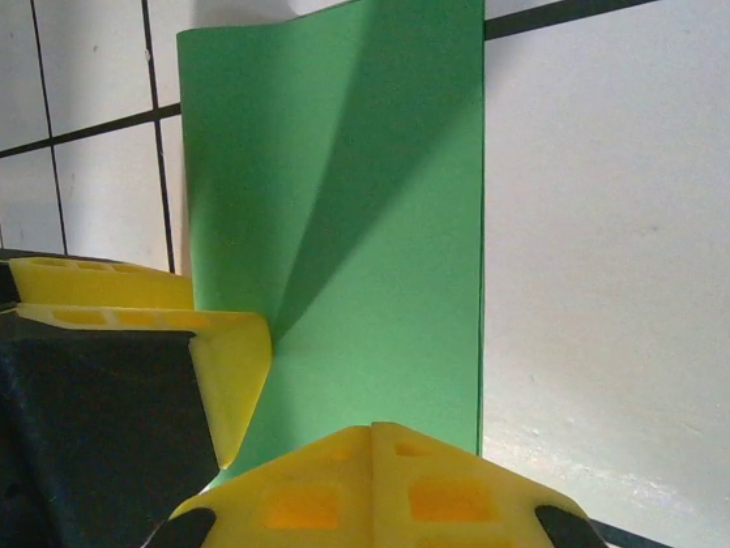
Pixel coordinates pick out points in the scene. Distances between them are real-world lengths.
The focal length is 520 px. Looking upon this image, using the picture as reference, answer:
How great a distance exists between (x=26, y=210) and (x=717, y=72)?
316 mm

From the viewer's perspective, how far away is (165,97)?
0.178m

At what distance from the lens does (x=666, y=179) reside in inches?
3.41

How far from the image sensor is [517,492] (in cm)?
6.7

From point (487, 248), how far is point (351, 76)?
2.13 inches

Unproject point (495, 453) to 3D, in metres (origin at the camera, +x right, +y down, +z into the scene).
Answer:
(0.029, 0.040, 0.116)

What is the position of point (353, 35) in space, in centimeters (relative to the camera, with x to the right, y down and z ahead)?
(-0.3, -5.7, 12.2)

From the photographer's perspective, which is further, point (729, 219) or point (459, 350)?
point (459, 350)

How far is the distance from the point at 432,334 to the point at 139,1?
158mm

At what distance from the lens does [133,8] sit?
18.2 centimetres

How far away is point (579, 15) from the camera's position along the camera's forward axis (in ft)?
0.299

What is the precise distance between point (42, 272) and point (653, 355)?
0.157 meters

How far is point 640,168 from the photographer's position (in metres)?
0.089

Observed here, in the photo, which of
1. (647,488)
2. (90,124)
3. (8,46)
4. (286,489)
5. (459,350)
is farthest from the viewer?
(8,46)

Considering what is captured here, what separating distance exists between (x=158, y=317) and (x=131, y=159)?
103 millimetres

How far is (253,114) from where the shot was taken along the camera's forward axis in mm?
148

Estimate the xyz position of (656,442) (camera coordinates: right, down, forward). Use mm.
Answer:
(53, 31, 95)

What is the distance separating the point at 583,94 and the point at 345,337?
0.082 meters

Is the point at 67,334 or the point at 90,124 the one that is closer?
the point at 67,334

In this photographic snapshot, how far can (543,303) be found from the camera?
0.104 meters

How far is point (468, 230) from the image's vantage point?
0.367 feet

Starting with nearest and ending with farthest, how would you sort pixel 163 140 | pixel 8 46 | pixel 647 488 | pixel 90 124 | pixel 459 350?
pixel 647 488 < pixel 459 350 < pixel 163 140 < pixel 90 124 < pixel 8 46

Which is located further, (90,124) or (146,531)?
(90,124)
